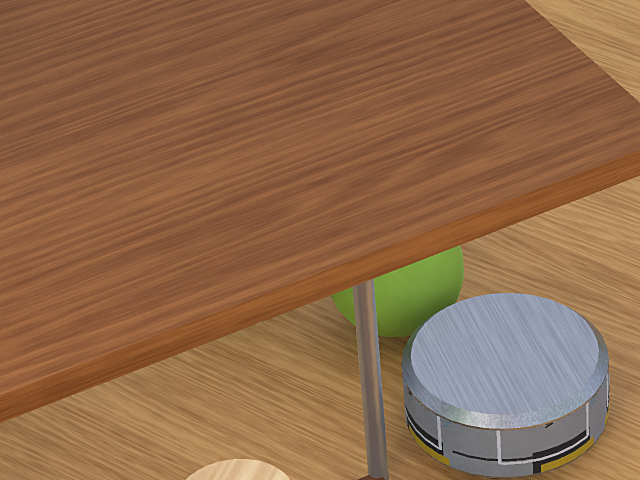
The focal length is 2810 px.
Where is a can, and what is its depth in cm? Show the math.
Pixel: (506, 385)
Opposite edges: (403, 388), (608, 383)
Size in the image = √((608 − 403)² + (388 − 383)²) = 205 px
Real size ≈ 8.3 cm
Distance = focal length × real size ÷ size in the image = 2810 × 8.3 ÷ 205 = 113.8 cm
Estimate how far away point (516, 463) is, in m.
1.13
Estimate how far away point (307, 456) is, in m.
1.16
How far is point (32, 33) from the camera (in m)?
0.87
